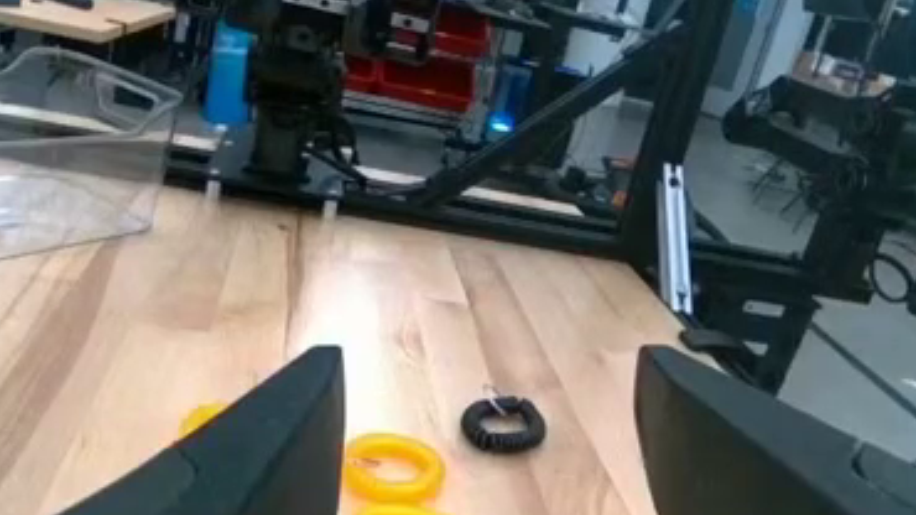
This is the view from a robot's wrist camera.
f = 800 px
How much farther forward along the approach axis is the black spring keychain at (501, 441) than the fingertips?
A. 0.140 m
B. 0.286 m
B. 0.286 m
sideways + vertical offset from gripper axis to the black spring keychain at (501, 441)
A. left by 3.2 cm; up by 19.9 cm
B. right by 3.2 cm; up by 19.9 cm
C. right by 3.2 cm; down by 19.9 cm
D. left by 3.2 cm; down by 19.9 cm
C. right by 3.2 cm; down by 19.9 cm
